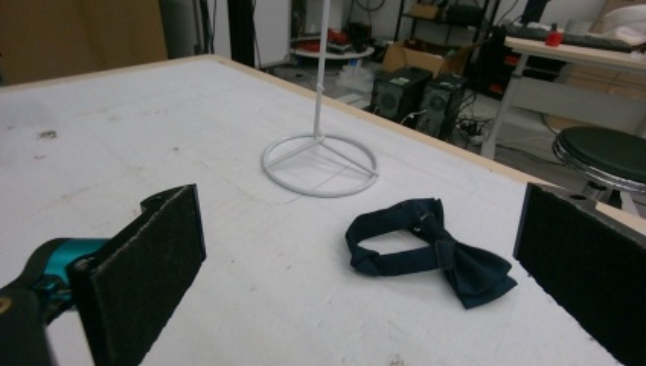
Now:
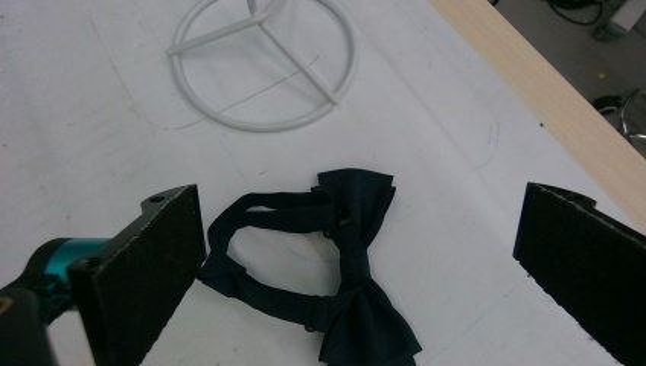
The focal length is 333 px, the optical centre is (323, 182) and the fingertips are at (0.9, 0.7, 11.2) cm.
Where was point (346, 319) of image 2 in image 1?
[457, 264]
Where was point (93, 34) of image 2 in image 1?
[206, 168]
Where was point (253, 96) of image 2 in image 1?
[325, 182]
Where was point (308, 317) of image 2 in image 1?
[438, 259]
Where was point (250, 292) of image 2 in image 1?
[389, 264]
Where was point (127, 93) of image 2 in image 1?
[243, 192]
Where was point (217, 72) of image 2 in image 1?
[296, 174]
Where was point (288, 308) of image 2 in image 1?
[422, 260]
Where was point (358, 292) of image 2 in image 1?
[455, 244]
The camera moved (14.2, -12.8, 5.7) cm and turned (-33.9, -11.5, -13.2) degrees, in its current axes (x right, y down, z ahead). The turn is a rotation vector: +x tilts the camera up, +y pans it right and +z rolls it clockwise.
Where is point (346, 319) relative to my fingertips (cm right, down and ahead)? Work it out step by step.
Same point in image 1: (457, 264)
Lens distortion: small
Corrected for the turn = (457, 264) rotated by (33.9, 11.5, 13.2) degrees = (543, 101)
Shift in y = 101 - 319 = -218 px
Pixels from centre = 101 - 182 = -81 px
Depth = (focal length · move down - pixels from centre · move ahead) / shift = (333 · (-12.8) - (-81) · 5.7) / (-218) = (-4262.4 - (-461.7)) / (-218) = -3800.7 / (-218) = 17.4 cm
Right of the camera = (x - centre x) · depth / focal length = (346 - 323) · 17.4 / 333 = 1.2 cm
Down from the camera = (y - centre y) · depth / focal length = (319 - 182) · 17.4 / 333 = 7.2 cm
Offset = (right, down, depth) - fingertips = (1.2, 7.2, 17.4) - (0.9, 0.7, 11.2) = (0.3, 6.5, 6.2) cm
Is that point where the fingertips would close? no
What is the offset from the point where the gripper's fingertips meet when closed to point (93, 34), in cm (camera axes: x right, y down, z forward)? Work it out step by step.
Same point in image 1: (206, 168)
Lens distortion: small
Corrected for the turn = (206, 168) rotated by (33.9, 11.5, 13.2) degrees = (292, -81)
Shift in x = 292 - 93 = 199 px
Pixels from centre = 292 - 323 = -31 px
Depth = (focal length · move right - pixels from centre · move ahead) / shift = (333 · 14.2 - (-31) · 5.7) / 199 = (4728.6 - (-176.7)) / 199 = 4905.3 / 199 = 24.6 cm
Right of the camera ≈ -17.1 cm
Down from the camera ≈ -11.1 cm
Offset = (right, down, depth) - fingertips = (-17.1, -11.1, 24.6) - (0.9, 0.7, 11.2) = (-18.0, -11.8, 13.4) cm
Is that point where the fingertips would close? no
